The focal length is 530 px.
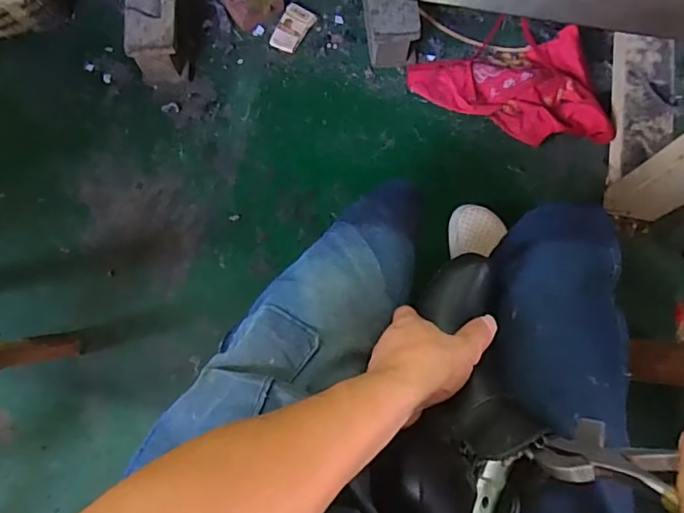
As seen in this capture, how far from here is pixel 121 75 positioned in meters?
1.081

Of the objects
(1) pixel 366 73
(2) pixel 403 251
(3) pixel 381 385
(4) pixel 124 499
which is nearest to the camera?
(4) pixel 124 499

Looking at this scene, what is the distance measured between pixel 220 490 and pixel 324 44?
1.018 metres

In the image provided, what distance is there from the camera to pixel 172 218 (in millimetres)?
1017

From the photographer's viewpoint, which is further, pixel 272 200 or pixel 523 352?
pixel 272 200

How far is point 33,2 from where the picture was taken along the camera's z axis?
1026 millimetres

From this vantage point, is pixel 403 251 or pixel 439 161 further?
pixel 439 161

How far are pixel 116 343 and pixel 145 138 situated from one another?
15.74 inches

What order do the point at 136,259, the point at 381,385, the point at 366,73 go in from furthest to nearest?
the point at 366,73 → the point at 136,259 → the point at 381,385

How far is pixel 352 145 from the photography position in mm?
1068

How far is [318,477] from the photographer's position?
33.0 centimetres

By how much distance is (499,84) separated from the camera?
107.8cm

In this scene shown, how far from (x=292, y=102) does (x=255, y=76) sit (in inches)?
3.78

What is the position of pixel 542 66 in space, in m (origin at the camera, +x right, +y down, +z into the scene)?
(0.420, -0.399, 1.093)

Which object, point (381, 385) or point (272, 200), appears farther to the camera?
point (272, 200)

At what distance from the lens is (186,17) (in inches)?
43.73

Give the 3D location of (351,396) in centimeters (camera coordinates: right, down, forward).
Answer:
(0.7, 9.6, 36.9)

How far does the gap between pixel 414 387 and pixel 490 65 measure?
35.26 inches

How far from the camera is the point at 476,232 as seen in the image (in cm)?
96.3

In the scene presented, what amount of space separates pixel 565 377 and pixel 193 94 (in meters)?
0.906

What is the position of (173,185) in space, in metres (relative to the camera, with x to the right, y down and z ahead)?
(-0.329, -0.140, 1.041)

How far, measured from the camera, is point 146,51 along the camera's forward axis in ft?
3.263

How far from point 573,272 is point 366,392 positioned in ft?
0.809
